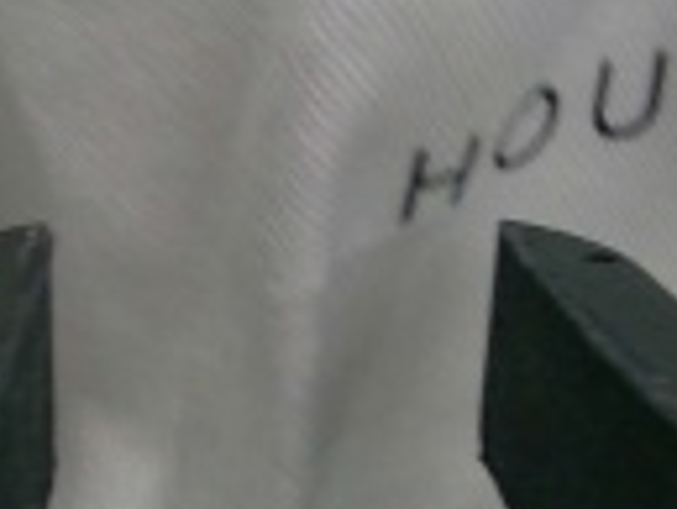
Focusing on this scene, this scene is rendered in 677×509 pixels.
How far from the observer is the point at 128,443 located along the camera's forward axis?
0.442 feet

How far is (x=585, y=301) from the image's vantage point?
3.75 inches

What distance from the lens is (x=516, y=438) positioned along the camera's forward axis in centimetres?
10.4

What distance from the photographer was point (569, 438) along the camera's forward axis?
9.2cm

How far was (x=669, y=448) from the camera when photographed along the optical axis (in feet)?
0.254

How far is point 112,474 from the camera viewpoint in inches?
5.27
